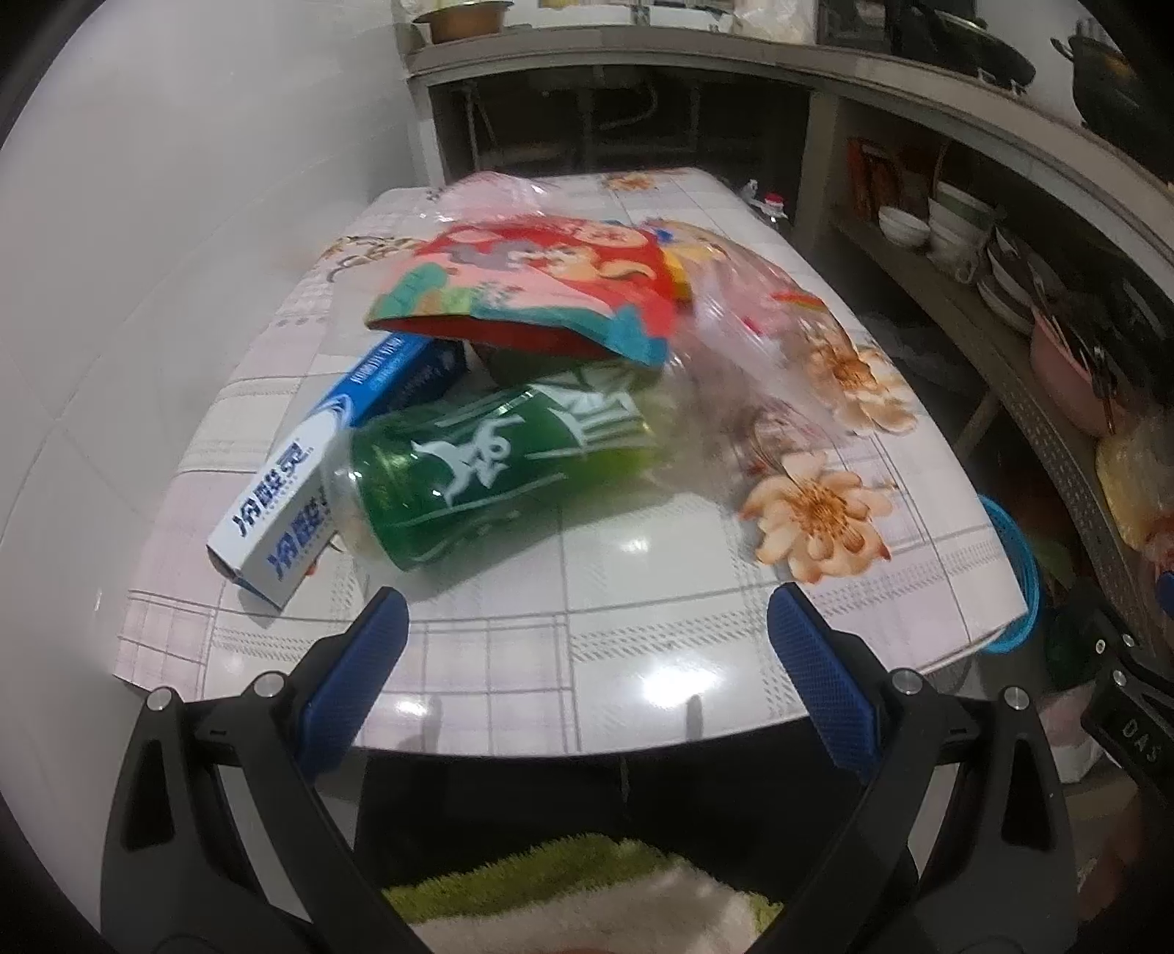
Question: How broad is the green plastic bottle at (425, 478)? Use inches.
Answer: 2.1 inches

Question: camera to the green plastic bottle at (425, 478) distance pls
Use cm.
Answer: It's roughly 16.5 centimeters from the lens.

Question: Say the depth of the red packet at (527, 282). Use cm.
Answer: 18.0 centimeters.

